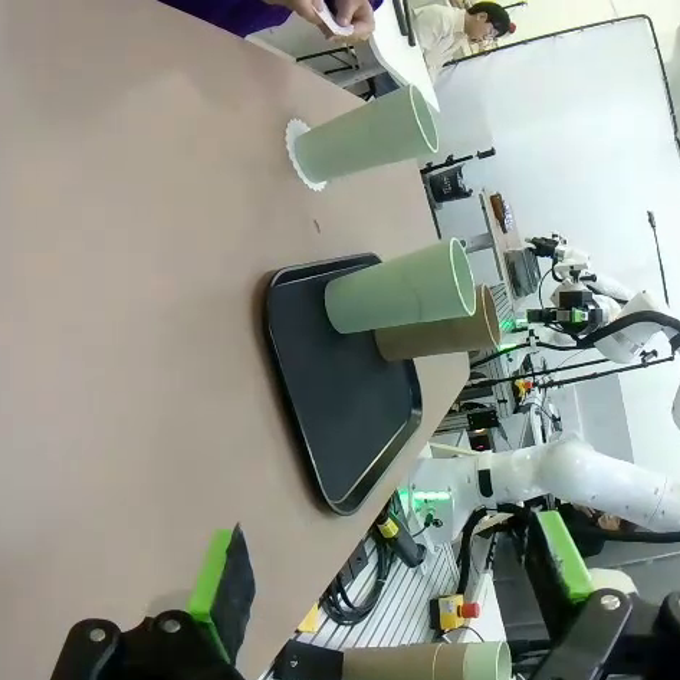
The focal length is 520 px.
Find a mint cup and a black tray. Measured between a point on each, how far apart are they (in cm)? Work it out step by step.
Mint cup: at (424, 286), depth ≈ 53.5 cm
Black tray: at (354, 403), depth ≈ 61.0 cm
Gap in the image plane ≈ 15.0 cm
Depth gap = 61.0 - 53.5 = 7.5 cm
Distance = √(gap in the image plane² + depth gap²) = √(15.0² + 7.5²) = 16.8 cm
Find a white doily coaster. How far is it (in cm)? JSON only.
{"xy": [296, 128], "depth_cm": 60.6}
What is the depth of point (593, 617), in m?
0.093
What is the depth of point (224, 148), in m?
0.460
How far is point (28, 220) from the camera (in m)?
0.253
